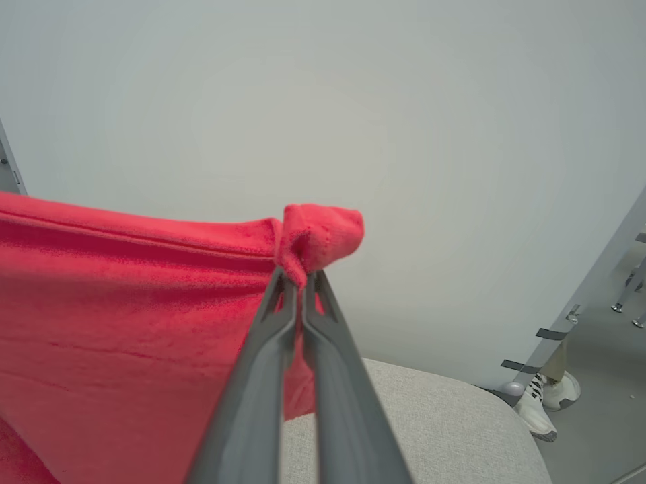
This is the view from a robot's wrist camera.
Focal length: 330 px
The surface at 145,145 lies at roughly 599mm from the camera.
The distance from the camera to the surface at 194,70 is 508mm.
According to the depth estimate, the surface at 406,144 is 499mm from the camera.
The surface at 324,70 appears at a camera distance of 469mm.
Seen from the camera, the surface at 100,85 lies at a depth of 553mm.
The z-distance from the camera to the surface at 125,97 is 556mm.
